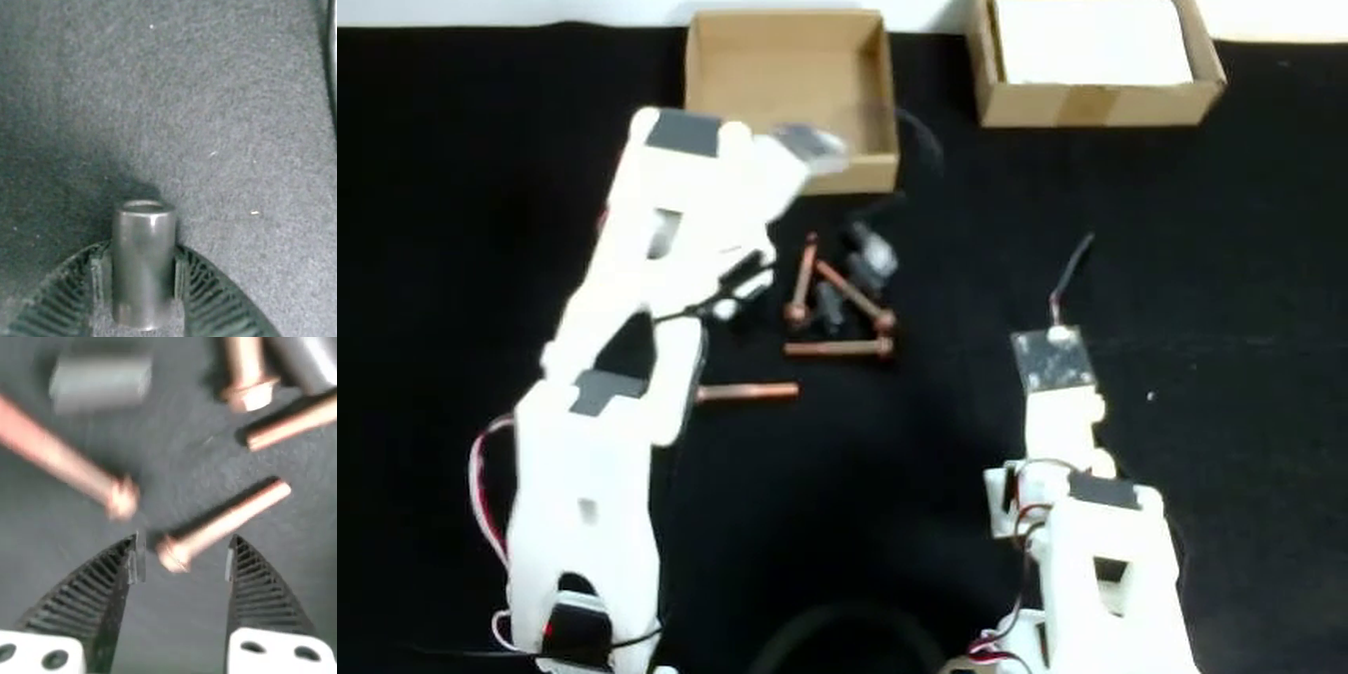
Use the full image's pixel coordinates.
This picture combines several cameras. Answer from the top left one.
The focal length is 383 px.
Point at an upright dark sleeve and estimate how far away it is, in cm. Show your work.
Position in the image: (145, 264)
Opposite edges: (143, 200), (143, 330)
Size in pixels = 330 - 200 = 130 px
Actual size ≈ 3.9 cm
Depth = focal length * actual size / size in pixels = 383 * 3.9 / 130 = 11.5 cm
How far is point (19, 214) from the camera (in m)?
0.122
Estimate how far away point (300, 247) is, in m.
0.129
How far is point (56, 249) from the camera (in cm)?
12.5
